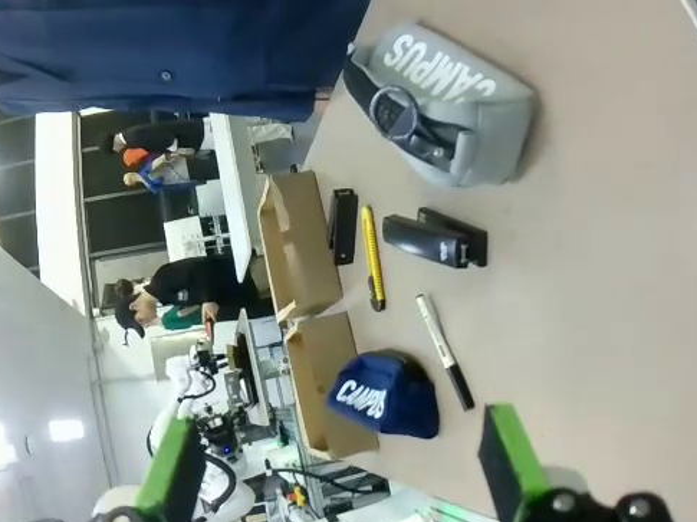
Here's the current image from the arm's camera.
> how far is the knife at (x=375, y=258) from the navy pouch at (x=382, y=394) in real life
18.6 centimetres
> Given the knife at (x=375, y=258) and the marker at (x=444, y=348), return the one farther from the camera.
the knife
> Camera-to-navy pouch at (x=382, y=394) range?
60.9 centimetres
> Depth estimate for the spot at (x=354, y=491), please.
256.3 centimetres
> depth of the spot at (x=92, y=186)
576.3 centimetres
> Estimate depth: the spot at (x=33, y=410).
328.2 centimetres
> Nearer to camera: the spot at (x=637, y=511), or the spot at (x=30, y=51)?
the spot at (x=637, y=511)
